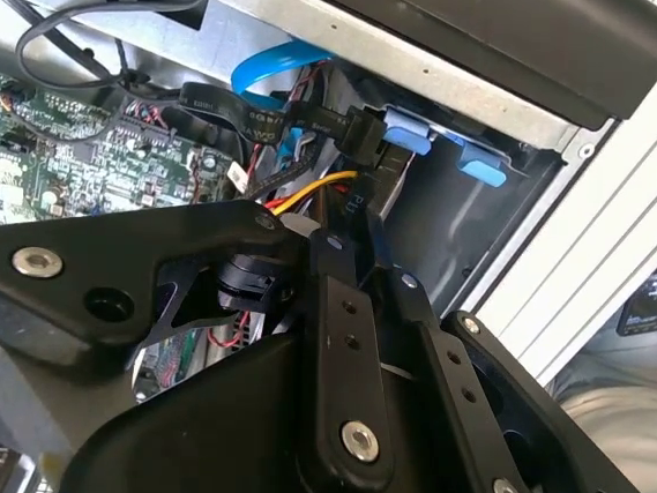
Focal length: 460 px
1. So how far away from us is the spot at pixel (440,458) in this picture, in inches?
about 3.0 inches
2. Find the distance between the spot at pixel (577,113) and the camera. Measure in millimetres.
about 137 millimetres
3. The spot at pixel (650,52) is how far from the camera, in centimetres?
about 12.9 centimetres
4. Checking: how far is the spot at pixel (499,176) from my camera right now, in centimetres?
about 15.5 centimetres
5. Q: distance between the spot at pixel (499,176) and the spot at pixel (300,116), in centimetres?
about 7.5 centimetres
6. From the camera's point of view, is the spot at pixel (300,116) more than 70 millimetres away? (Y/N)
Y
